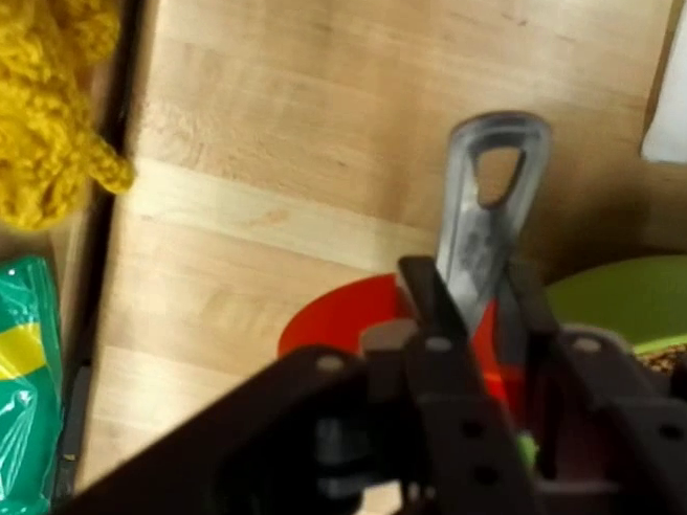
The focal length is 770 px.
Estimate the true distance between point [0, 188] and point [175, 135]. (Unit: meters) About 0.070 m.
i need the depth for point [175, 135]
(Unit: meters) 0.303 m, roughly.
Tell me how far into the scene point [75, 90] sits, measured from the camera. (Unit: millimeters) 248 mm.
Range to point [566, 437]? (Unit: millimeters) Looks like 125 mm.
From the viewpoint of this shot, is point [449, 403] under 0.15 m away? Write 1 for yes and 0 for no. 1
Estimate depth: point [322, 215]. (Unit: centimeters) Depth: 32.1 cm.
